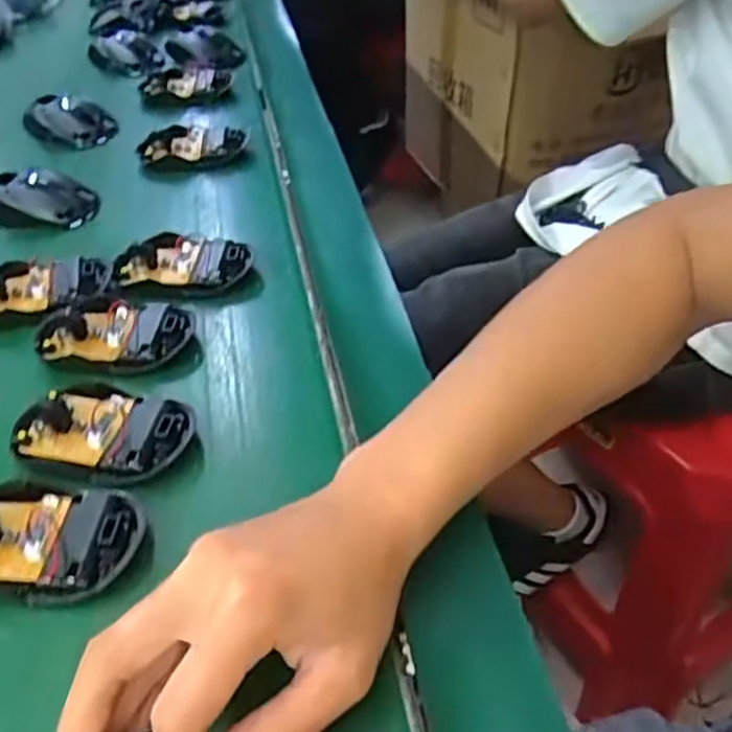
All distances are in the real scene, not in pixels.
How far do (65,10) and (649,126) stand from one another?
881mm

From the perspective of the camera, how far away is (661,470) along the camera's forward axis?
2.523ft

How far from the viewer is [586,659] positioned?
0.953 meters

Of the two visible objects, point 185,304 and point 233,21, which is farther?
point 233,21

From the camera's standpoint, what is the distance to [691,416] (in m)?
0.713

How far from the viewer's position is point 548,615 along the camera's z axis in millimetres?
987

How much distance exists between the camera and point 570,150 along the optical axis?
1119 mm

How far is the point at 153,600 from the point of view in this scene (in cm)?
25.4

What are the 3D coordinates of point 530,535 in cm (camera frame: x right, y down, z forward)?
(20.6, 21.2, 91.2)

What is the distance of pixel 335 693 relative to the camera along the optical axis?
261 mm

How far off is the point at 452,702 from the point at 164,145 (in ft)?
1.680

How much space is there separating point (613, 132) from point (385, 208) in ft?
2.455

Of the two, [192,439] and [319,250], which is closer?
[192,439]

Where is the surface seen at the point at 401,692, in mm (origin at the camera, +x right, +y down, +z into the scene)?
(14, 132, 294)

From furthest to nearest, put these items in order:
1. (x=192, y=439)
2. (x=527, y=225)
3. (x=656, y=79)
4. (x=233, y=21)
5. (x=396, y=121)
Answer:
(x=396, y=121), (x=656, y=79), (x=233, y=21), (x=527, y=225), (x=192, y=439)

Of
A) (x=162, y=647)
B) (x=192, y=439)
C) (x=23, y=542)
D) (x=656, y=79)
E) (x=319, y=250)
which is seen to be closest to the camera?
(x=162, y=647)

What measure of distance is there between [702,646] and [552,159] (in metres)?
0.709

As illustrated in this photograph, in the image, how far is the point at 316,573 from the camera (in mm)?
262

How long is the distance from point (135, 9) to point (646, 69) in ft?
2.246

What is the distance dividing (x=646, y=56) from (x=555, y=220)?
0.387 meters

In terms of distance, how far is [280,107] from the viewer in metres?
0.715

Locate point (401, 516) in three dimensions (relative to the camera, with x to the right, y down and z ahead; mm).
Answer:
(14, 60, 293)

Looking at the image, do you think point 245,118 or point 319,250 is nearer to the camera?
point 319,250
